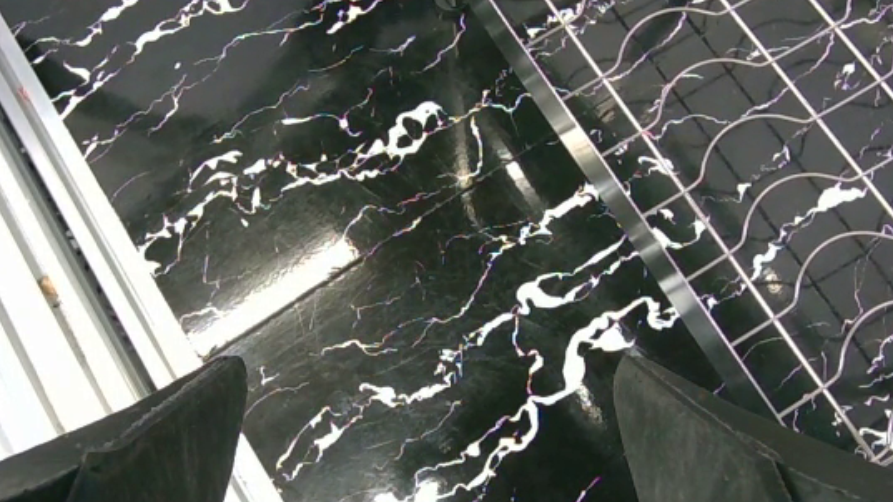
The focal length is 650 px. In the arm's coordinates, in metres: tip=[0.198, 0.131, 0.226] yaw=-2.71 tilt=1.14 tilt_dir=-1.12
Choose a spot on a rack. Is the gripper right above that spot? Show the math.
Rack: pixel (729, 97)
Spot straight below the gripper: (451, 427)
Gap right in the picture: about 0.172 m
Gap up in the picture: about 0.194 m
Picture right, in the arm's axes = (cos(yaw), sin(yaw)) = (cos(-2.71), sin(-2.71)) = (-0.908, -0.418)
Picture up, in the arm's axes = (-sin(yaw), cos(yaw)) = (0.418, -0.908)
Move = gap right * picture right + gap up * picture up = 0.172 * (-0.908, -0.418) + 0.194 * (0.418, -0.908) = (-0.075, -0.248) m
Target = tip + move = (0.198, 0.131) + (-0.075, -0.248) = (0.123, -0.117) m
Distance to move = sqrt((-0.075)^2 + (-0.248)^2) = 0.259 m
Lined up (within 0.02 m)? 0.259 >= 0.02, so no
